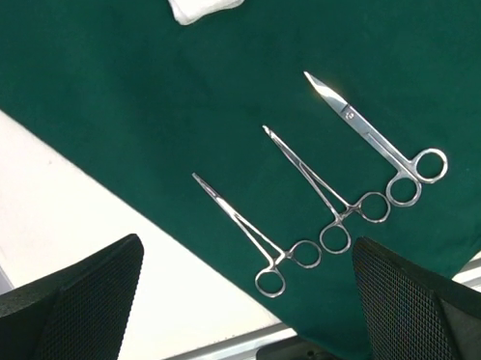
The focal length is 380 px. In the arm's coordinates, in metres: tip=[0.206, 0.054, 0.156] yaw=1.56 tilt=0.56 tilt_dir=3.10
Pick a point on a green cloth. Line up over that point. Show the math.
Green cloth: at (435, 49)
Going straight down, the gripper lands at: (244, 167)
Error right in the picture ≈ 0.136 m
Error up in the picture ≈ 0.086 m
Picture right, in the arm's axes = (cos(yaw), sin(yaw)) = (cos(1.56), sin(1.56)) = (0.011, 1.000)
Picture up, in the arm's axes = (-sin(yaw), cos(yaw)) = (-1.000, 0.011)
Move = error right × picture right + error up × picture up = 0.136 × (0.011, 1.000) + 0.086 × (-1.000, 0.011) = (-0.085, 0.137) m
New position = tip + move = (0.206, 0.054) + (-0.085, 0.137) = (0.121, 0.191) m
Length of the move = √((-0.085)² + 0.137²) = 0.161 m
Lined up before the move (within 0.02 m)? 0.161 ≥ 0.02, so no
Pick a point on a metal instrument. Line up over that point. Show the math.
Metal instrument: at (405, 166)
Going straight down, the gripper lands at: (244, 167)
Error right in the picture ≈ 0.125 m
Error up in the picture ≈ 0.000 m
Picture right, in the arm's axes = (cos(yaw), sin(yaw)) = (cos(1.56), sin(1.56)) = (0.011, 1.000)
Picture up, in the arm's axes = (-sin(yaw), cos(yaw)) = (-1.000, 0.011)
Move = error right × picture right + error up × picture up = 0.125 × (0.011, 1.000) + 0.000 × (-1.000, 0.011) = (0.001, 0.125) m
New position = tip + move = (0.206, 0.054) + (0.001, 0.125) = (0.207, 0.179) m
Length of the move = √(0.001² + 0.125²) = 0.125 m
Lined up before the move (within 0.02 m)? 0.125 ≥ 0.02, so no
